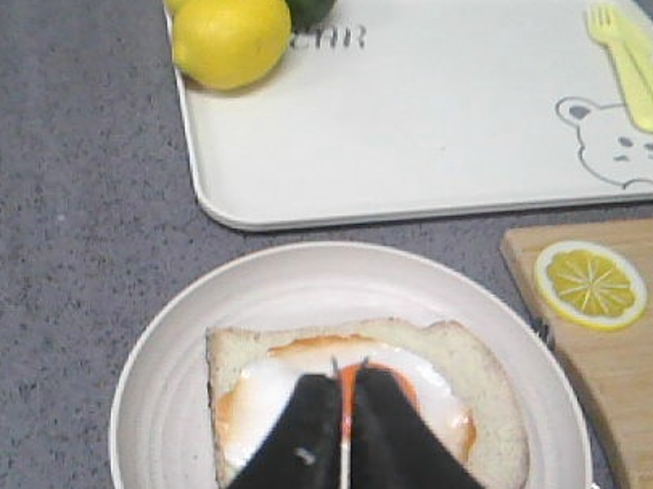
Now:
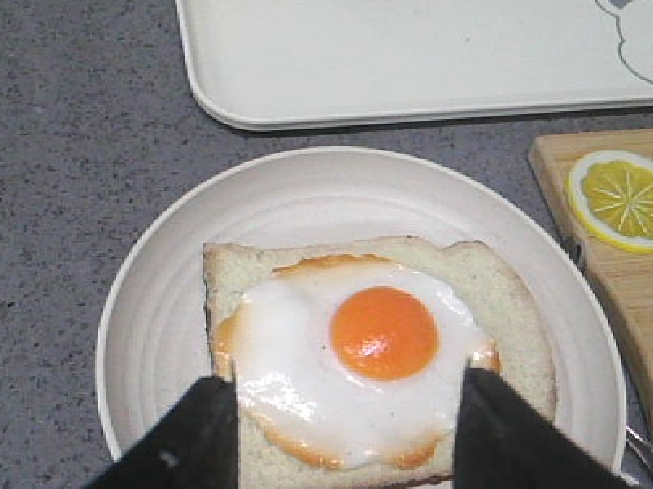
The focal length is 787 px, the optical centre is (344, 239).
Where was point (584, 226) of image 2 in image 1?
[551, 307]
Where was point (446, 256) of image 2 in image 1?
[425, 335]
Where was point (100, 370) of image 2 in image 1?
[113, 443]
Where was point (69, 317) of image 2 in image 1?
[85, 396]
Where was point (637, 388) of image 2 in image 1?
[605, 452]
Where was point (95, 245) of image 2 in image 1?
[109, 332]
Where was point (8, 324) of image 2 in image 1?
[30, 403]
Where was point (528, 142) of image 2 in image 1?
[500, 235]
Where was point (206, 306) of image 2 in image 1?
[209, 382]
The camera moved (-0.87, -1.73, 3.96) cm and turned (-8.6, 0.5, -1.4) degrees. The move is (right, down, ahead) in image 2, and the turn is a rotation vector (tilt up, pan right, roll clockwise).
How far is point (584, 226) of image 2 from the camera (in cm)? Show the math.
Match in image 1: (551, 307)
Lens distortion: small
Without the rotation = (551, 307) rotated by (8.6, -0.5, 1.4) degrees = (543, 194)
Disparity in x = 543 − 584 = -41 px
Pixels from centre = 543 − 344 = 199 px
Depth = (focal length × move right − pixels from centre × move ahead) ÷ disparity = (787 × (-0.87) − 199 × 3.96) ÷ (-41) = (-684.69 − 788.04) ÷ (-41) = -1472.73 ÷ (-41) = 35.9 cm
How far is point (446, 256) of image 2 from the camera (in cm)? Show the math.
Match in image 1: (425, 335)
Lens distortion: small
Without the rotation = (425, 335) rotated by (8.6, -0.5, 1.4) degrees = (417, 218)
Disparity in y = 218 − 256 = -38 px
Pixels from centre = 218 − 239 = -21 px
Depth = (focal length × move down − pixels from centre × move ahead) ÷ disparity = (787 × (-1.73) − (-21) × 3.96) ÷ (-38) = (-1361.51 − (-83.16)) ÷ (-38) = -1278.35 ÷ (-38) = 33.6 cm
